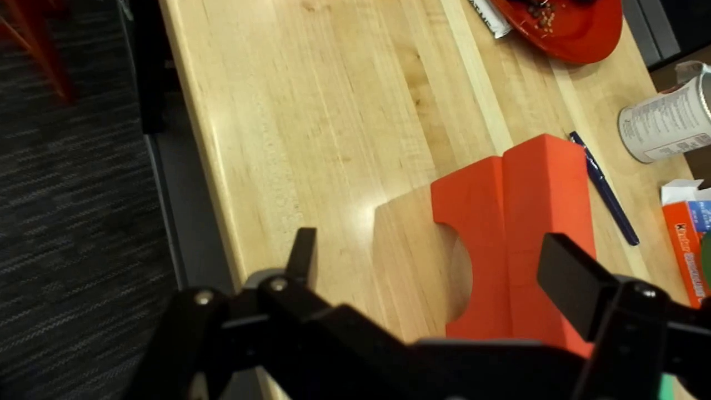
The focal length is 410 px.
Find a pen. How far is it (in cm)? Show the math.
Position in the image: (606, 192)
Edges: (571, 131), (635, 245)
Size in pixels = sqrt((635 - 571)**2 + (245 - 131)**2) = 131 px
Physical size ~ 14.0 cm
Depth = focal length * physical size / size in pixels = 410 * 14.0 / 131 = 43.8 cm
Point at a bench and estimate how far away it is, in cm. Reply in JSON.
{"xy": [334, 122], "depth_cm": 33.5}
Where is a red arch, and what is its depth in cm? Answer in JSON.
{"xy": [488, 238], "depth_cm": 28.6}
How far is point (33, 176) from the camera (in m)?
1.113
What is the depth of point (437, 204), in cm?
34.4
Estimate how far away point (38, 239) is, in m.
1.076
